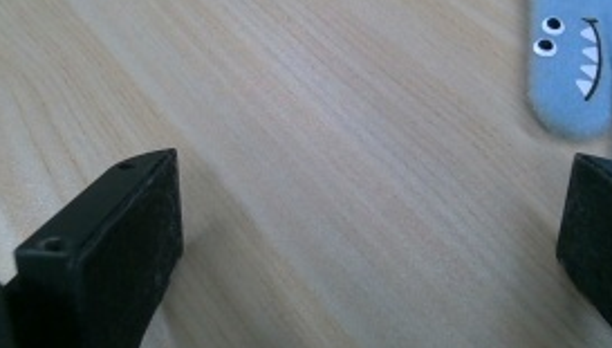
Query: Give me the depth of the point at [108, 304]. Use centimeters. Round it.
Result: Approximately 7cm.
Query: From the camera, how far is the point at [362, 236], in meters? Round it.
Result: Close to 0.10m.
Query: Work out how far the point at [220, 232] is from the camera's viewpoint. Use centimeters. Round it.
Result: It's about 11cm away.
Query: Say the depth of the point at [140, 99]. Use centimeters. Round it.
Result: The depth is 12cm.
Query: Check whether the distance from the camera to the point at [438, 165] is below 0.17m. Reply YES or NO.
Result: YES
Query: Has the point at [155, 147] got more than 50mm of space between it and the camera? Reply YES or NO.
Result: YES
